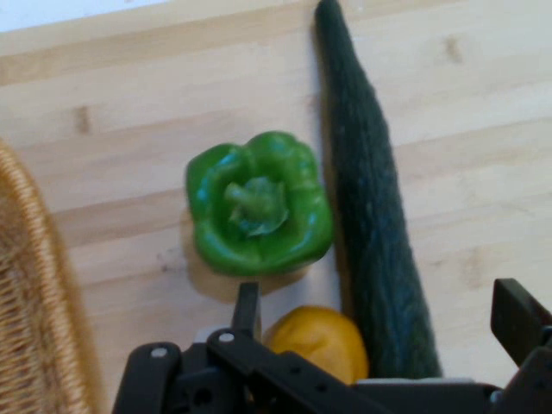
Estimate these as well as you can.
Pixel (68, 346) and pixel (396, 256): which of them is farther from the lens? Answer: Pixel (396, 256) is the farther one.
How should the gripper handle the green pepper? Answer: Grip it gently around its sides so the hollow flesh isn't crushed.
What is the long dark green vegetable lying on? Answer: It is lying on a light wooden surface.
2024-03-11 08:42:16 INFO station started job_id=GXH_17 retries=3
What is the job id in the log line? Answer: GXH_17
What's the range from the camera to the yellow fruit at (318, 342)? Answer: Maybe 10.1 inches.
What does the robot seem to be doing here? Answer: Picking up produce
